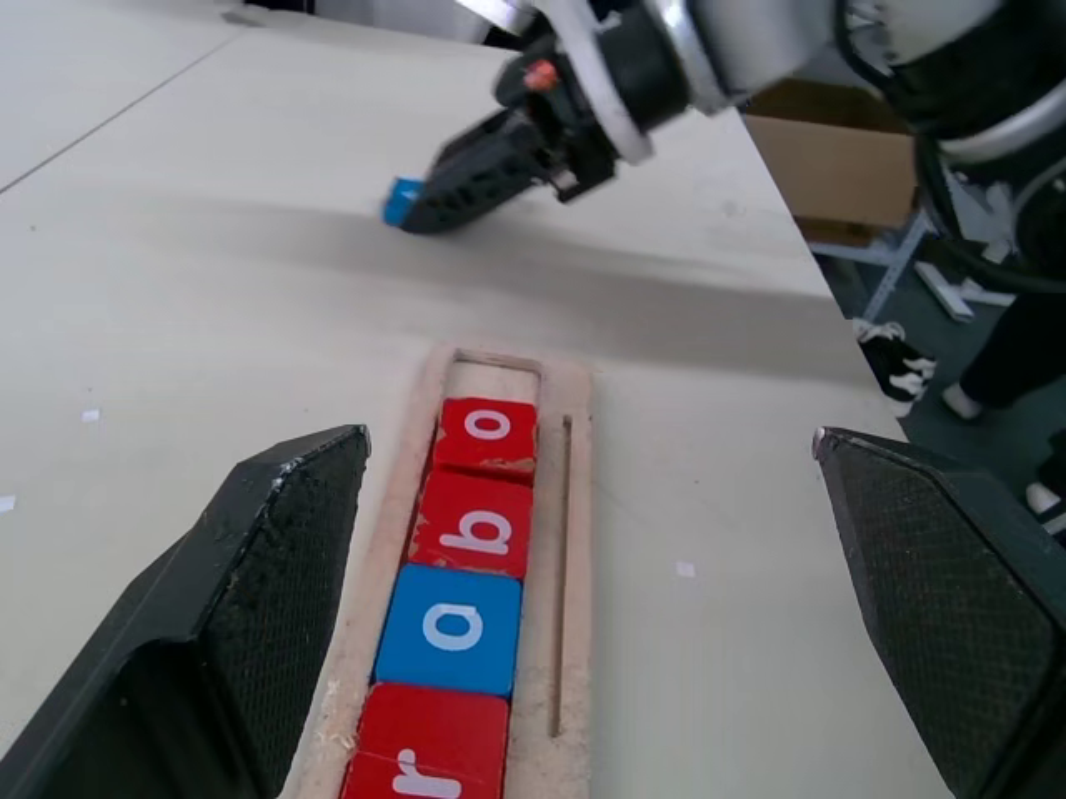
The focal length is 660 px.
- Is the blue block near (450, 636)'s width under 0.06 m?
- Yes.
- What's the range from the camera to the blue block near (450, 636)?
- 0.162 m.
